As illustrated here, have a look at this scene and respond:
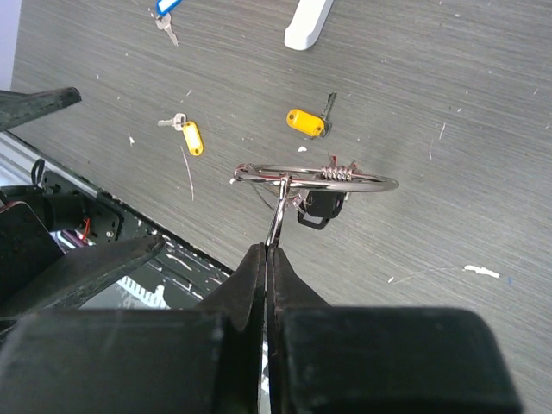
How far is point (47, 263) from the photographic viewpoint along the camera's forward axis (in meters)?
0.189

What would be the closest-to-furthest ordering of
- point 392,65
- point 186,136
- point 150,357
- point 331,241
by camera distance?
point 150,357 → point 392,65 → point 331,241 → point 186,136

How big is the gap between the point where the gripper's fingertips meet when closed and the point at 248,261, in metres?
0.033

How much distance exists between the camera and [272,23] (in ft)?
1.335

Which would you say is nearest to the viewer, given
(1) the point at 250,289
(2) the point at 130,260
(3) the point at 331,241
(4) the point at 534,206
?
(1) the point at 250,289

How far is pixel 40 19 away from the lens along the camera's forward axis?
57.7 cm

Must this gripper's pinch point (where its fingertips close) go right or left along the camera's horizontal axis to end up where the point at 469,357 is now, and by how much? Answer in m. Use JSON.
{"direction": "right", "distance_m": 0.021}

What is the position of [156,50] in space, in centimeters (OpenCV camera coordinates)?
(-16.5, -23.0, 48.3)

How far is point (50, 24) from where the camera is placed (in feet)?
1.863

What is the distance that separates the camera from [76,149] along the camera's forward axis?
1.900 ft

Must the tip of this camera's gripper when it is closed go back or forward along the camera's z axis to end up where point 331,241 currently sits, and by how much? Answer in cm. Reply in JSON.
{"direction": "forward", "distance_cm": 26.1}

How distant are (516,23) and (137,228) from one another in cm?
53.5

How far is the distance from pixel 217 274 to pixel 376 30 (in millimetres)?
365

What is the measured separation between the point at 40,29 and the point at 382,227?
25.64 inches

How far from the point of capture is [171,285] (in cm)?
52.3

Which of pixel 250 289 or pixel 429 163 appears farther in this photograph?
pixel 429 163

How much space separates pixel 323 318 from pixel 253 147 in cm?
41.6

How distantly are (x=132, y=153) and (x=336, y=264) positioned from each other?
353mm

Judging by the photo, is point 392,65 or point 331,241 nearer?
point 392,65

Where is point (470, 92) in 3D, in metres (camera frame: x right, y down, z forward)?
(0.198, -0.117, 0.333)

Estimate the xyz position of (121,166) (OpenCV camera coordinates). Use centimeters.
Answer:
(-24.0, -7.2, 54.0)

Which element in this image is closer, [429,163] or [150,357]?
[150,357]

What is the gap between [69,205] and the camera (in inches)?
21.35

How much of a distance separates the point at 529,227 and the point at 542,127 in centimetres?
9.5

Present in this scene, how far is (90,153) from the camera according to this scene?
1.853 ft

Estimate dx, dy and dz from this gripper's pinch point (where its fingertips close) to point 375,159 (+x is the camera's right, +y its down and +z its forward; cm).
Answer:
(11.9, -7.5, 22.9)

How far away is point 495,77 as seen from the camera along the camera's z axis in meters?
0.323
